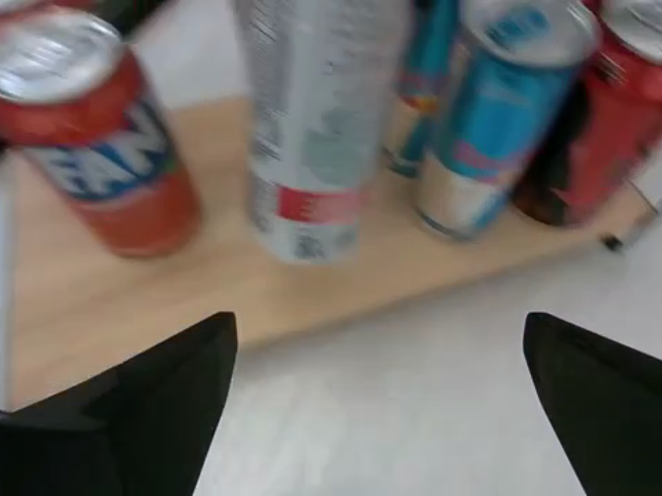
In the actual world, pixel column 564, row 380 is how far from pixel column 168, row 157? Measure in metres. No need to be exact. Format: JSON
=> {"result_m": 0.20}
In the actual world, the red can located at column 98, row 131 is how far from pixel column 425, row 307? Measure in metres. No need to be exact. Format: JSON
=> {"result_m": 0.22}
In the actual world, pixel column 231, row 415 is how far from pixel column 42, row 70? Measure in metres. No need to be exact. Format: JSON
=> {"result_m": 0.20}
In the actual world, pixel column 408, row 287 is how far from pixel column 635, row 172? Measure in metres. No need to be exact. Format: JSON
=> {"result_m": 0.14}
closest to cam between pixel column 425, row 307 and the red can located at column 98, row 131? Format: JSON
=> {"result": "red can located at column 98, row 131"}
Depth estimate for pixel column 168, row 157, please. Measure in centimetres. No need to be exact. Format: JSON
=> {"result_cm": 23}
